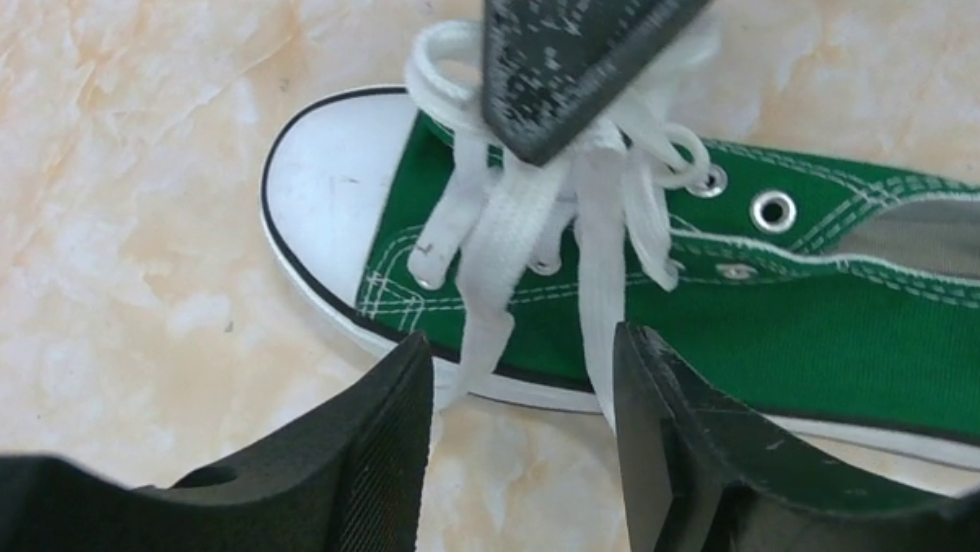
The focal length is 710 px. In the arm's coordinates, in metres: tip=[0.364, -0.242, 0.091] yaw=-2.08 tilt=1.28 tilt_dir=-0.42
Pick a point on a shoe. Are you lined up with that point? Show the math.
Shoe: pixel (953, 323)
Spot straight below the gripper: (577, 392)
Error right in the image ≈ 0.090 m
Error up in the image ≈ 0.007 m
Image right, in the arm's axes = (cos(yaw), sin(yaw)) = (cos(-2.08), sin(-2.08)) = (-0.487, -0.873)
Image up, in the arm's axes = (-sin(yaw), cos(yaw)) = (0.873, -0.487)
Move = error right · image right + error up · image up = 0.090 · (-0.487, -0.873) + 0.007 · (0.873, -0.487) = (-0.038, -0.082) m
New position = tip + move = (0.364, -0.242) + (-0.038, -0.082) = (0.326, -0.324) m
Length of the move = √((-0.038)² + (-0.082)²) = 0.090 m
Lined up (within 0.02 m)? 0.090 ≥ 0.02, so no
